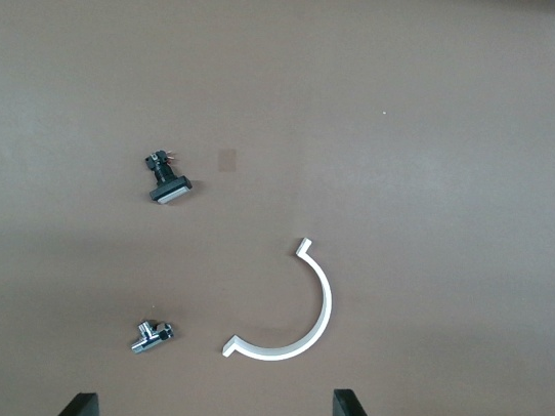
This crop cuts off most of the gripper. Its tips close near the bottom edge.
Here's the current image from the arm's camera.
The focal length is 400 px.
Euclidean distance, fingertips → the curved strip @ (236, 343)?
(A) 38.2 cm
(B) 21.3 cm
(C) 68.8 cm
(D) 11.8 cm

A

